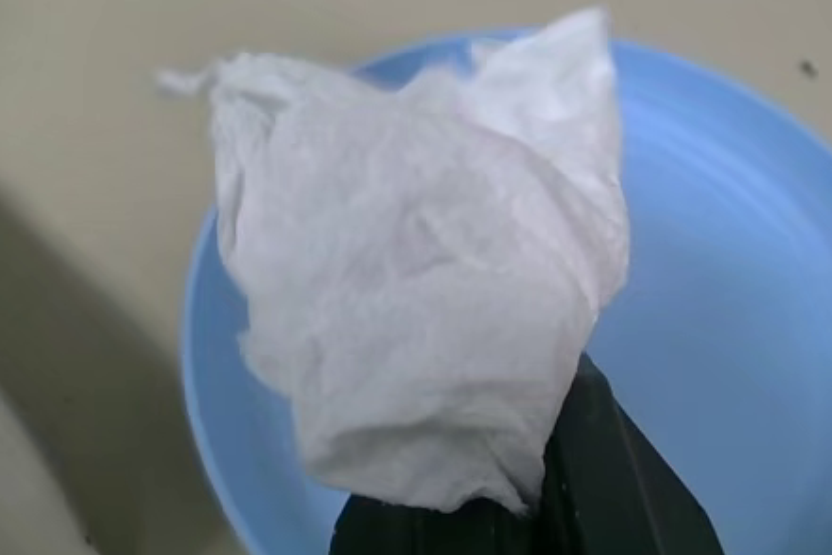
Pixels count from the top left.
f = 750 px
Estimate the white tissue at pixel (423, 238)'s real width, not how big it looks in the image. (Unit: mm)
Something like 39 mm.

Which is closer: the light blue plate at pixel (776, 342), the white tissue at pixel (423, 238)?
The white tissue, it seems.

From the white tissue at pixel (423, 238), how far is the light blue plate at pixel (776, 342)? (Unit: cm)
Just about 16.6 cm.

